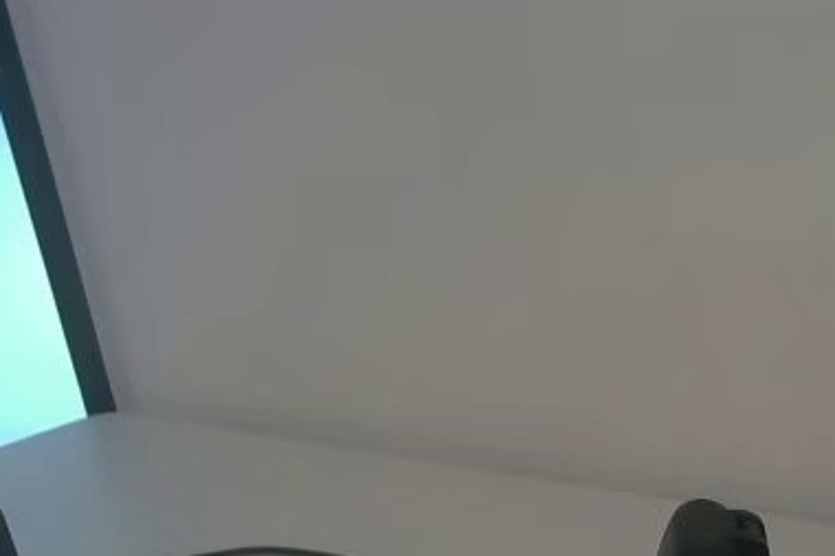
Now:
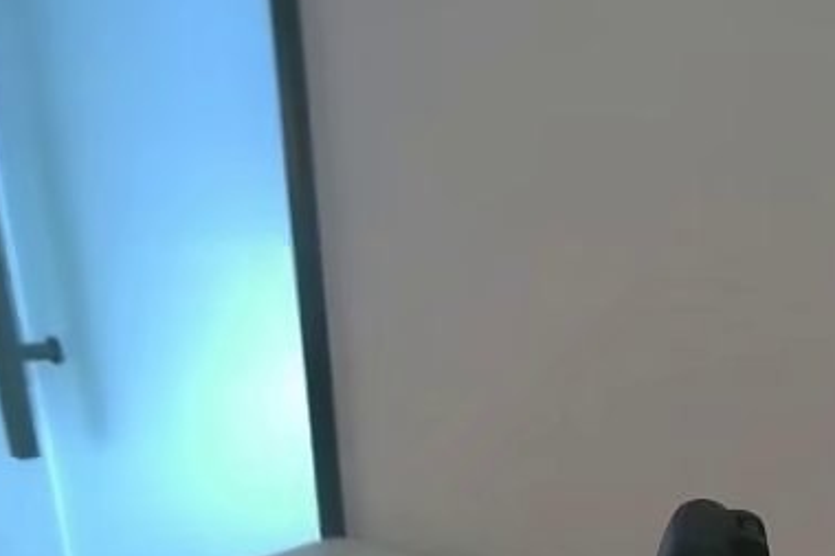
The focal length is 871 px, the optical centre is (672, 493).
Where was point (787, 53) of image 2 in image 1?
out of view
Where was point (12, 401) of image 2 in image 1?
out of view
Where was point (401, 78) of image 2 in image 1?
out of view
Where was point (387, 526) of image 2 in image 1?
[162, 394]
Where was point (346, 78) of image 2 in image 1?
out of view
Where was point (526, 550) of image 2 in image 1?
[317, 397]
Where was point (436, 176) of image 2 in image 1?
[157, 0]
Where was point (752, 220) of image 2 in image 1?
[504, 37]
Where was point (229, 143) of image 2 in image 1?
out of view
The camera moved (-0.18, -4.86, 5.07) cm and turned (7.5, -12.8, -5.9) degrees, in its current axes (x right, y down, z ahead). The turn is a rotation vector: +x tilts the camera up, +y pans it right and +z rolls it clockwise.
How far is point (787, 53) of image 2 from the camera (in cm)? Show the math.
Same point in image 1: out of view, so can't triangulate
Depth: about 48.2 cm
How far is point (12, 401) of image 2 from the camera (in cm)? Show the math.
Same point in image 1: out of view, so can't triangulate
Depth: about 120.6 cm
